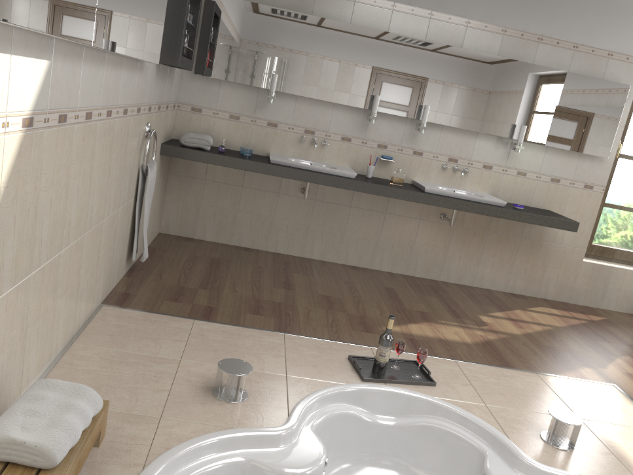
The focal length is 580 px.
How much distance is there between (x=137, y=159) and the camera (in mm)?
3424

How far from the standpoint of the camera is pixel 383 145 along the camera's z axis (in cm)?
473

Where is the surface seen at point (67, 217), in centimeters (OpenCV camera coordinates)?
(-99, -8, 230)

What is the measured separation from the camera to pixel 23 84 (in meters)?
1.68

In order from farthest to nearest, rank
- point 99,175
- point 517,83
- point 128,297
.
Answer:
point 517,83
point 128,297
point 99,175

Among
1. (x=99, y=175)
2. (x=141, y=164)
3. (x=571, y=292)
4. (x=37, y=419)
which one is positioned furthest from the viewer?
(x=571, y=292)

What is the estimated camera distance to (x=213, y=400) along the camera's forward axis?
241 centimetres

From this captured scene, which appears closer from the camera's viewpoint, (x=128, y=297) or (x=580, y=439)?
(x=580, y=439)

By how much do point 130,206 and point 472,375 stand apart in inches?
86.5

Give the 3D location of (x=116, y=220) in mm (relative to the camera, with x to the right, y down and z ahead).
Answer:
(-1088, -94, 3146)

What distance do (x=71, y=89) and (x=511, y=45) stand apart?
3.66 meters

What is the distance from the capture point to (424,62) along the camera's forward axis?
178 inches

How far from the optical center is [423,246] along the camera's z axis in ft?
16.3

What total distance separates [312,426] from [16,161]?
154 centimetres

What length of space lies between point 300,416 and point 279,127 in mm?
2773

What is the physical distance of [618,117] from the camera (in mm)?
4742

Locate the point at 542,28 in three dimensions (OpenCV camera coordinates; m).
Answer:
(1.80, -1.66, 4.61)

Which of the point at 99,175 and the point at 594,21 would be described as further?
the point at 594,21

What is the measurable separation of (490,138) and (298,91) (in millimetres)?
1628

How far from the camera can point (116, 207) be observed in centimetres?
311

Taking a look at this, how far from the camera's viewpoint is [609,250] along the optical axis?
5.28m

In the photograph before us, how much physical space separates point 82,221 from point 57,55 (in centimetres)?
83
